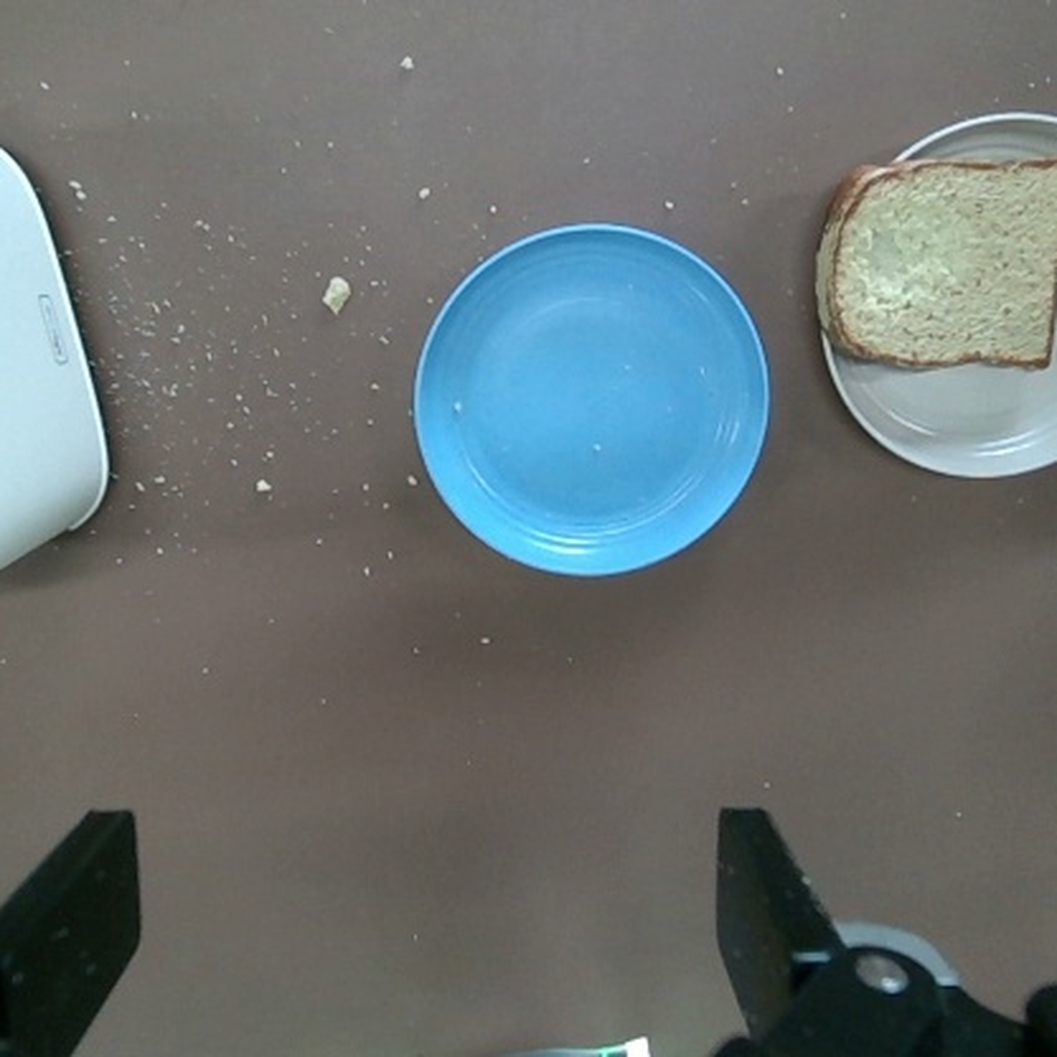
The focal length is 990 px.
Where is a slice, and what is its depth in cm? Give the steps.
Position in the image: (938, 255)
Edges: (949, 161), (949, 364)
Apparent size = 364 - 161 = 203 px
Real size ≈ 10.7 cm
Depth = focal length · real size / apparent size = 990 · 10.7 / 203 = 52.2 cm
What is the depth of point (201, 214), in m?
0.551
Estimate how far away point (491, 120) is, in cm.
54.0
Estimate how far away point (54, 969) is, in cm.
12.1
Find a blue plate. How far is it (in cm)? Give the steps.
Position in the image: (590, 407)
Edges: (466, 525), (716, 275)
Apparent size = √((716 - 466)² + (525 - 275)²) = 354 px
Real size ≈ 19.6 cm
Depth = focal length · real size / apparent size = 990 · 19.6 / 354 = 54.8 cm
